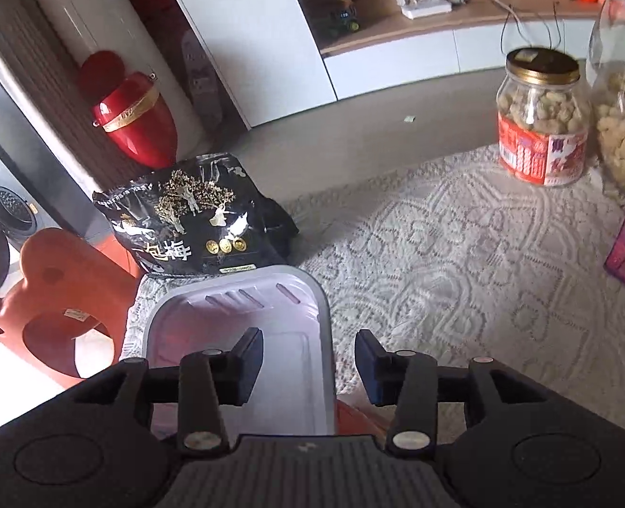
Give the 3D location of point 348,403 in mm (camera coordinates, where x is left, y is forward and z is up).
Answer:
(-32, 293, -132)

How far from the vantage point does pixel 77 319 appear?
23.79 inches

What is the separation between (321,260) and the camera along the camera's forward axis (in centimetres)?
40.9

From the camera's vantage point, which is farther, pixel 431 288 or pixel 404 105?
pixel 404 105

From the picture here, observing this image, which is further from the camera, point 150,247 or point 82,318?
point 82,318

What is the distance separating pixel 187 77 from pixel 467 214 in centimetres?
169.5

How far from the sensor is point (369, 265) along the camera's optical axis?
382 millimetres

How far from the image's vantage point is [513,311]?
0.947 feet

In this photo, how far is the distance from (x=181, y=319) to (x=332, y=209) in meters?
0.300

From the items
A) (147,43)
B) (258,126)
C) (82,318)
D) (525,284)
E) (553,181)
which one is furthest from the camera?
(258,126)

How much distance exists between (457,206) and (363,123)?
1.054 m

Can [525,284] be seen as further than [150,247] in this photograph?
No

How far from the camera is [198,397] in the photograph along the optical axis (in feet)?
0.234

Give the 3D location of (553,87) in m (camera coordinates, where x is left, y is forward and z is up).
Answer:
(-0.252, 0.276, 0.173)

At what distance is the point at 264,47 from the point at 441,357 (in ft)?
4.684

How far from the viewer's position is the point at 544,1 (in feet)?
3.698

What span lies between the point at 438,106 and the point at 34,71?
1621 millimetres

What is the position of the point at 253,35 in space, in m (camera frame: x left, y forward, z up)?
(0.241, 1.257, 0.907)

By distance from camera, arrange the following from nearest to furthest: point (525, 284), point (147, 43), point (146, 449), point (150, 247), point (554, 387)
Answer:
point (146, 449) < point (554, 387) < point (525, 284) < point (150, 247) < point (147, 43)

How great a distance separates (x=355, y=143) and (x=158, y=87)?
0.875 meters

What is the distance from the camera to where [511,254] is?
0.325m

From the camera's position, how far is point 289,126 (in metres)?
1.517

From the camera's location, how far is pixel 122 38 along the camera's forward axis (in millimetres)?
1122
